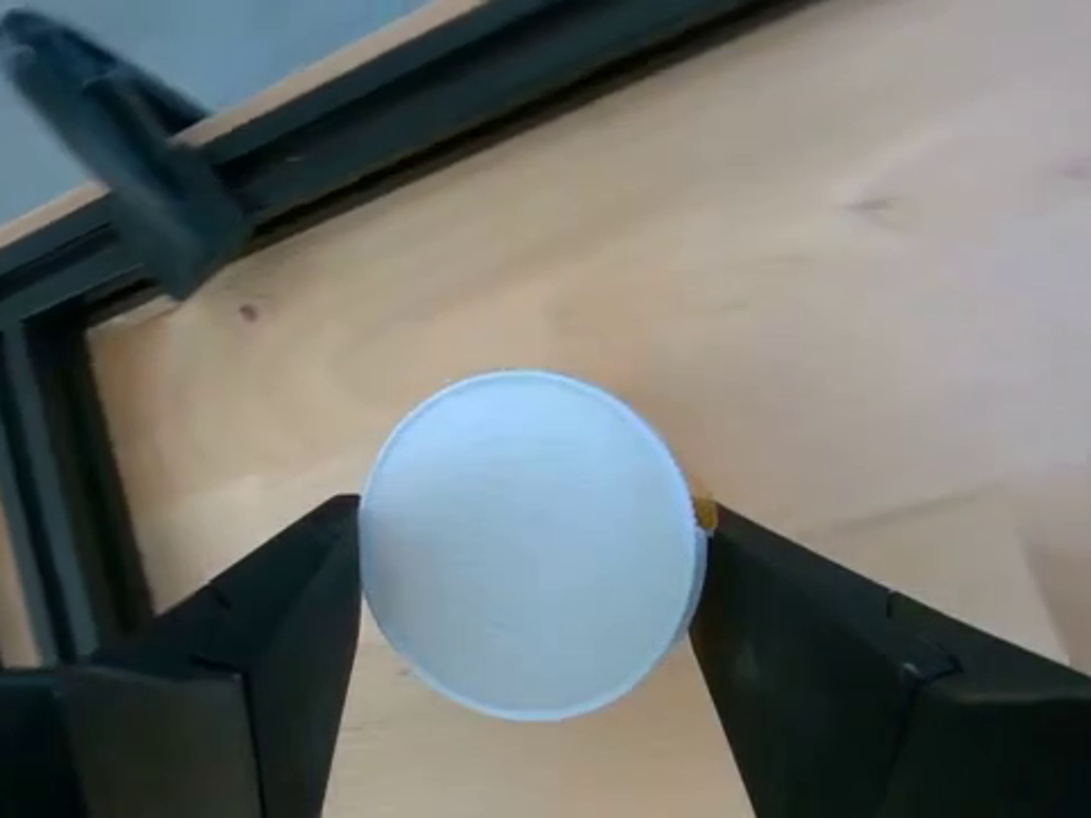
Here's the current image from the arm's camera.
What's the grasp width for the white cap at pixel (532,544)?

Approximately 4.4 cm

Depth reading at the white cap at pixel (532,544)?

Approximately 9.3 cm

